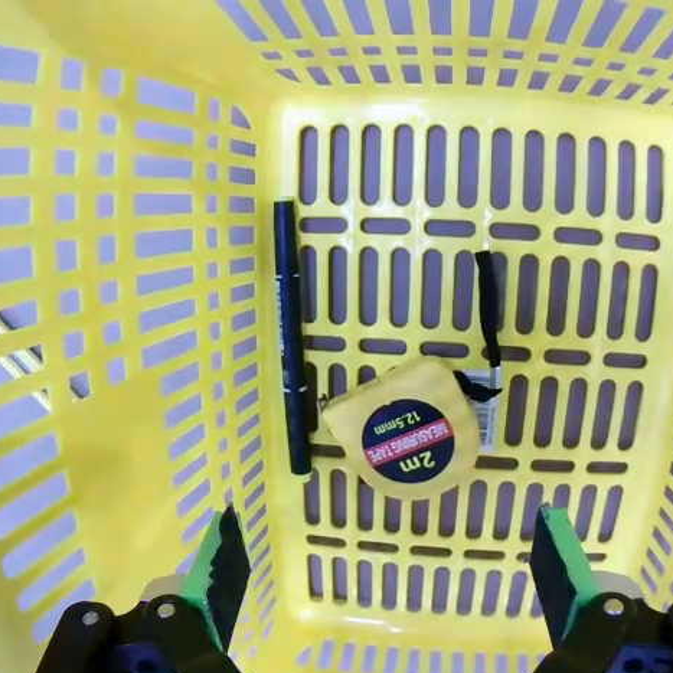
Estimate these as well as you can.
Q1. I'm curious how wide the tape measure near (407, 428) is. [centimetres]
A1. ~5.7 centimetres

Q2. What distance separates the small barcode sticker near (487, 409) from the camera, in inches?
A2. ~9.2 inches

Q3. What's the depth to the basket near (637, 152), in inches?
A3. ~7.7 inches

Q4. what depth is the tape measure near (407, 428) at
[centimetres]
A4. ~21.9 centimetres

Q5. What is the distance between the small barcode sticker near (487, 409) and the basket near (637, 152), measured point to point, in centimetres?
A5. ~13.4 centimetres

